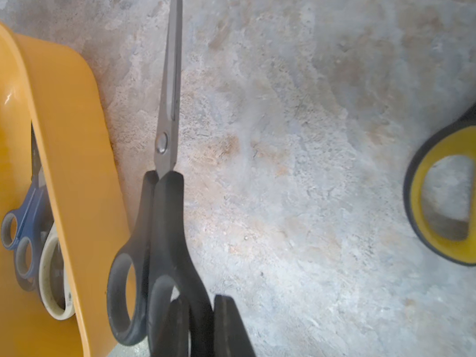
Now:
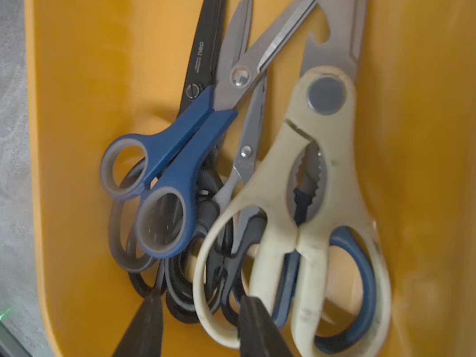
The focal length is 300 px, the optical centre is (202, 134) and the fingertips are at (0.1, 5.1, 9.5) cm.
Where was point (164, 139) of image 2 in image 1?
[20, 210]
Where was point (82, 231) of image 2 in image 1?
out of view
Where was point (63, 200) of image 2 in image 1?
out of view
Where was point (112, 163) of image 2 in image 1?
[8, 229]
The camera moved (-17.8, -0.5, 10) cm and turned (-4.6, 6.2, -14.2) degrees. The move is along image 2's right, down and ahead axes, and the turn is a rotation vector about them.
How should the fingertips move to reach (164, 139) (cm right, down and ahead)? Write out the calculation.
In image 1: (20, 210)
Lens distortion: small
With the camera's turn undone = (20, 210) rotated by (4.6, -6.2, 14.2) degrees = (-36, 136)
Parallax in x = -36 - 164 = -200 px
Pixels from centre = -36 - 202 = -238 px
Depth = (focal length * move right - pixels from centre * move ahead) / parallax = (300 * (-17.8) - (-238) * 10) / (-200) = (-5340 - (-2380)) / (-200) = -2960 / (-200) = 14.8 cm
Right of the camera = (x - centre x) * depth / focal length = (164 - 202) * 14.8 / 300 = -1.9 cm
Down from the camera = (y - centre y) * depth / focal length = (139 - 134) * 14.8 / 300 = 0.2 cm
From the fingertips = (right, down, depth) - fingertips = (-1.9, 0.2, 14.8) - (0.1, 5.1, 9.5) = (-2.0, -4.9, 5.3) cm
Between the fingers? no
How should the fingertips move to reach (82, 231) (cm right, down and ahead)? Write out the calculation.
In image 1: out of view, so can't triangulate
Depth by eye: about 16.0 cm
Right of the camera: about -6.4 cm
Down from the camera: about 4.8 cm
From the fingertips = (right, down, depth) - fingertips = (-6.4, 4.8, 16.0) - (0.1, 5.1, 9.5) = (-6.5, -0.3, 6.5) cm
Between the fingers? no
